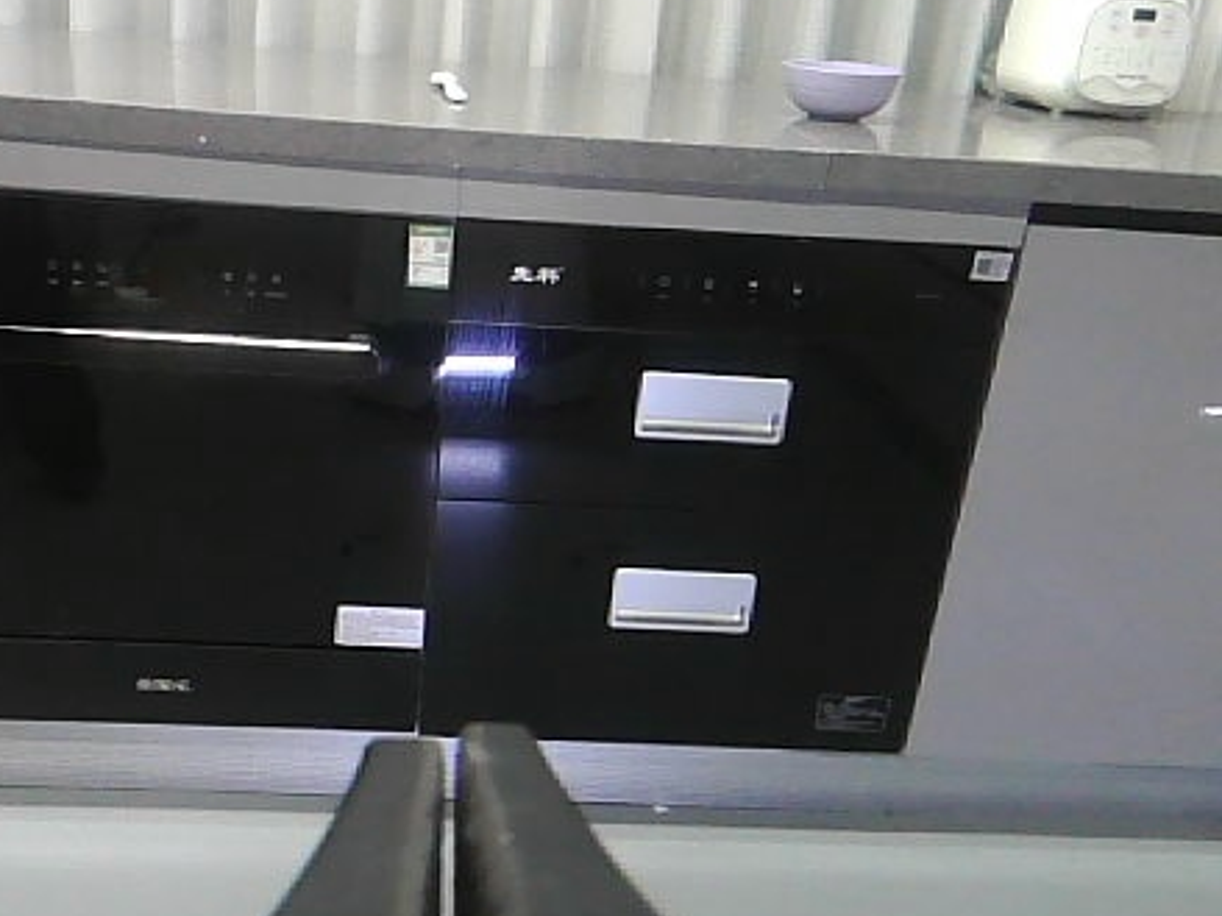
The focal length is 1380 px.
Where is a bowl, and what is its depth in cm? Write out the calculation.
Pixel: (839, 90)
Edge pixels: (785, 88), (893, 93)
Apparent size = √((893 − 785)² + (93 − 88)²) = 108 px
Physical size ≈ 11.8 cm
Depth = focal length × physical size / apparent size = 1380 × 11.8 / 108 = 150.8 cm
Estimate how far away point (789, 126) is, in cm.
151.8
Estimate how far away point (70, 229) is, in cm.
136.7
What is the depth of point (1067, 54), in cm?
177.0
